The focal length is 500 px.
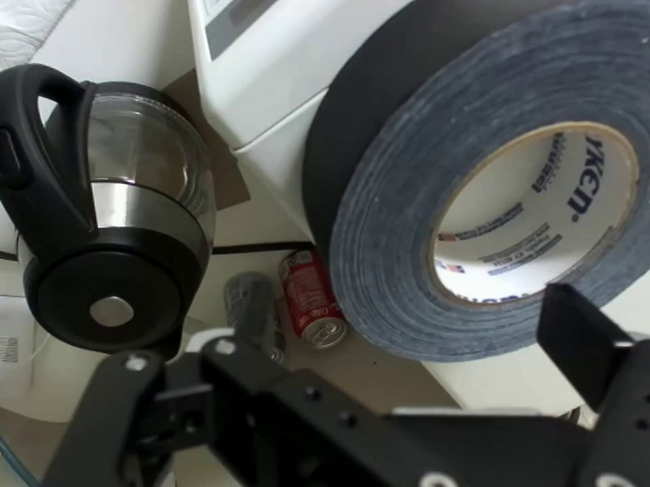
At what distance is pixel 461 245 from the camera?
0.217 meters

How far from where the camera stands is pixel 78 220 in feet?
0.986

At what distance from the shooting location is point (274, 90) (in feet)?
0.587

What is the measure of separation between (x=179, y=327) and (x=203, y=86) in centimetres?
25.2

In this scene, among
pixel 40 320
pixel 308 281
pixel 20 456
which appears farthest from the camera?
pixel 20 456

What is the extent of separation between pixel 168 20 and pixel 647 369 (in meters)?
0.450

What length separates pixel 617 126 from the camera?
0.151 meters

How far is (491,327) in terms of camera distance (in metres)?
0.202

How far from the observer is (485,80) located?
0.132 metres

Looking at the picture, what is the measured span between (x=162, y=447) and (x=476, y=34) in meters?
0.126

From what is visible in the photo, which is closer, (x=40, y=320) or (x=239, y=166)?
(x=40, y=320)

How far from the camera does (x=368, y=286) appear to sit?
0.170 m

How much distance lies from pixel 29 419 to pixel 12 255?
1.064 feet

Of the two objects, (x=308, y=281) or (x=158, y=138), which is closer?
(x=158, y=138)

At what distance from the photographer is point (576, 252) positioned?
0.193m

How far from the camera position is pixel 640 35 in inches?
5.27

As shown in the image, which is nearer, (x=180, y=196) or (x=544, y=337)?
(x=544, y=337)

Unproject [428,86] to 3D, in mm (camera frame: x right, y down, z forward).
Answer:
(27, -40, 129)

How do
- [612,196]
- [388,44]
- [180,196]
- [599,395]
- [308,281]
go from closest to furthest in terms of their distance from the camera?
1. [599,395]
2. [388,44]
3. [612,196]
4. [180,196]
5. [308,281]

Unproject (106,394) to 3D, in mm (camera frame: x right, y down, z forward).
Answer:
(-43, 30, 96)

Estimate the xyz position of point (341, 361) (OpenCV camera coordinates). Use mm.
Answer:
(19, 139, 583)

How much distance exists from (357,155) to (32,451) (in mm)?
788

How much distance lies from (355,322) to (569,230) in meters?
0.092
